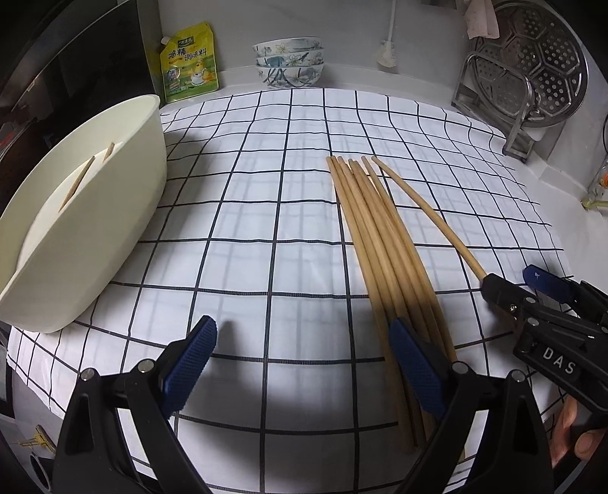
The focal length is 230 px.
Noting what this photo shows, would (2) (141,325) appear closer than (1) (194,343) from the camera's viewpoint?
No

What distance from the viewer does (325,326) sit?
0.125m

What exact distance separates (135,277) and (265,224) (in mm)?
107

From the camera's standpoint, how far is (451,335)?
11.9 cm

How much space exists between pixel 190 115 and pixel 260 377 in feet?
1.182

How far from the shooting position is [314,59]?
10.58 inches

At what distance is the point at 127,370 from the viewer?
100 millimetres

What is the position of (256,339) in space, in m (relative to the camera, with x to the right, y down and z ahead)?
(-0.026, 0.046, 0.119)

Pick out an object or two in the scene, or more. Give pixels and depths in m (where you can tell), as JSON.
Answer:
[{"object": "steamer rack", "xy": [532, 72]}, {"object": "cream tub", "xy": [113, 227], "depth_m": 0.112}, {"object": "checked cloth", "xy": [243, 212], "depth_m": 0.171}, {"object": "yellow seasoning pouch", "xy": [188, 63]}]

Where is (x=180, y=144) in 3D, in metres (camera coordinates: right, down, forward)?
(-0.154, -0.138, 0.237)

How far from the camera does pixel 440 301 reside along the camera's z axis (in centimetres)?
13.2

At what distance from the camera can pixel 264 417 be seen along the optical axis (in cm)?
9.5

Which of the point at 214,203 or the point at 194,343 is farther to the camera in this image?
the point at 214,203

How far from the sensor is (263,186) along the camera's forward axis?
0.616ft

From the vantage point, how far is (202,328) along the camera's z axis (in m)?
0.095

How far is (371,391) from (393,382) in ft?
0.043

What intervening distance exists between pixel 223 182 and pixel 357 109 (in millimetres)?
221

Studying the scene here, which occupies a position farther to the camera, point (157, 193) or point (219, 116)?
point (219, 116)
